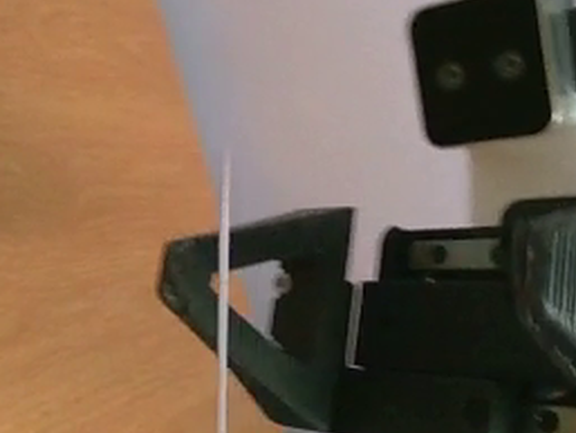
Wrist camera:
<question>Depth reading at the spot at x=346, y=191?</question>
<answer>roughly 30 in</answer>
<question>Are the camera and the spot at x=478, y=330 separated by more than 14 in?</question>
<answer>no</answer>
<question>the depth at the spot at x=474, y=52?</question>
<answer>roughly 10 in</answer>
<question>Which is closer to the camera if you compare the spot at x=84, y=344 and the spot at x=433, y=380?</question>
<answer>the spot at x=433, y=380</answer>
<question>Looking at this photo, what's the depth of the spot at x=115, y=295?</question>
<answer>roughly 22 in</answer>
